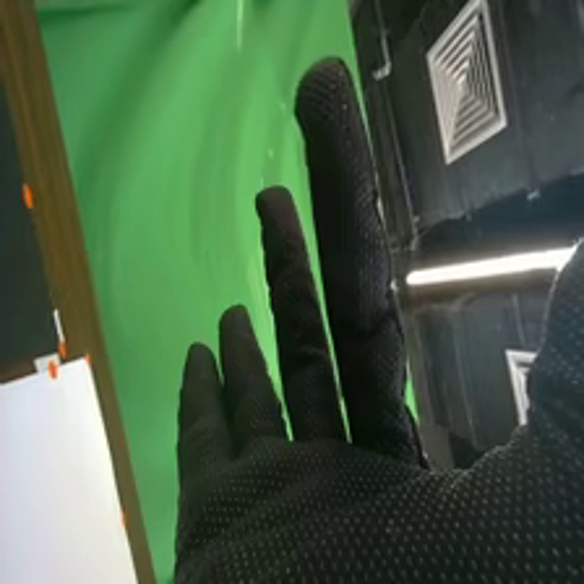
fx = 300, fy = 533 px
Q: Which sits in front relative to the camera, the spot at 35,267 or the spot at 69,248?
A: the spot at 35,267
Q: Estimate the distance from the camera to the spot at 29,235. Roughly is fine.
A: around 374 mm
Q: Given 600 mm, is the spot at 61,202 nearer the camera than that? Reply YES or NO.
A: YES
